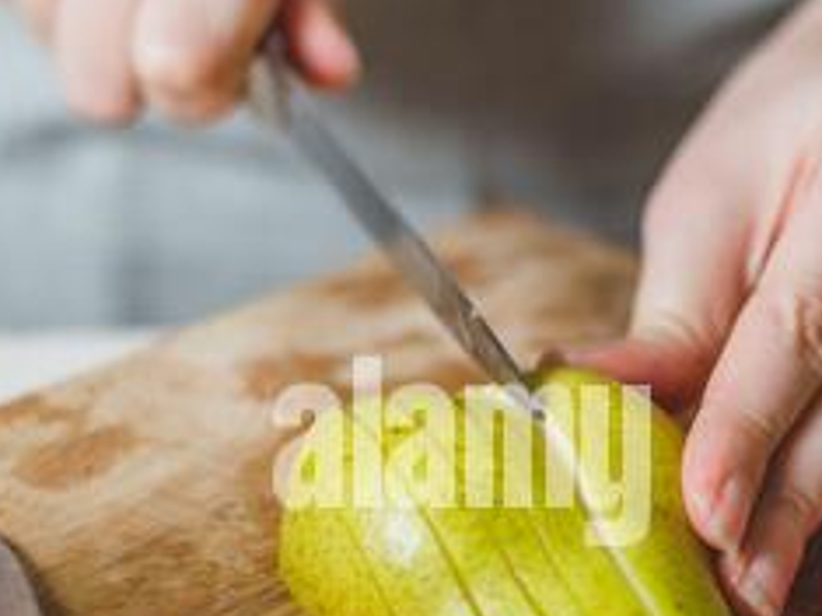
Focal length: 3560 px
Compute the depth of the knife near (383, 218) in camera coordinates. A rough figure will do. 76 cm.
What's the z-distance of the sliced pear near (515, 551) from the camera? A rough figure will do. 71 cm.
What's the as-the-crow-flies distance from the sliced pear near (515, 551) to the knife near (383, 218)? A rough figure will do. 9 cm.
